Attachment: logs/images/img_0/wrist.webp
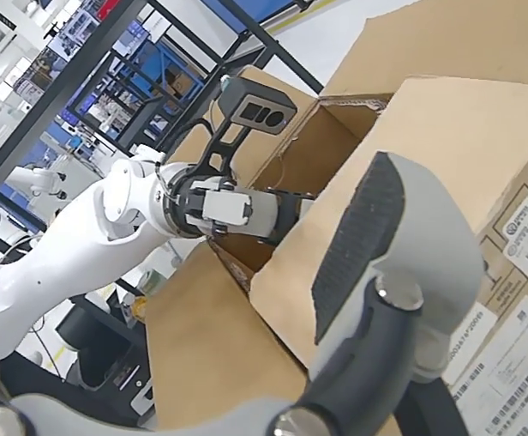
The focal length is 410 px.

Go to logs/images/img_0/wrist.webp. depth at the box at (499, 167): 10.9 in
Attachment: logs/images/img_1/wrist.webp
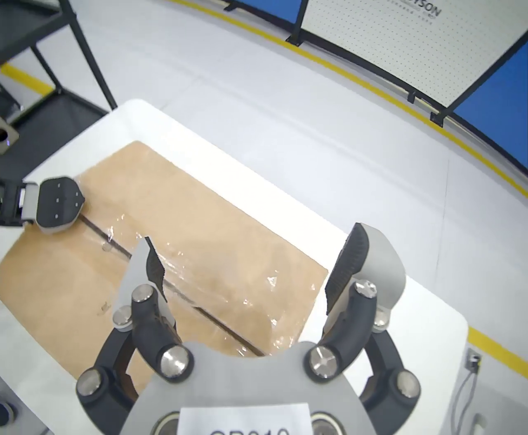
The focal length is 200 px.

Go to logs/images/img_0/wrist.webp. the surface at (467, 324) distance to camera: 11.3 in
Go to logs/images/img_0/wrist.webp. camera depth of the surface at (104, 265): 18.9 in
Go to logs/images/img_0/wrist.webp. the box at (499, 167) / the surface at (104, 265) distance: 15.5 in
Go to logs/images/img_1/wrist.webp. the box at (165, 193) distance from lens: 9.6 in
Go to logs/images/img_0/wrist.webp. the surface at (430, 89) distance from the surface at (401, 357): 12.8 in
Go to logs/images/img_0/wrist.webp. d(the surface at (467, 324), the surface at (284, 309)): 4.4 in
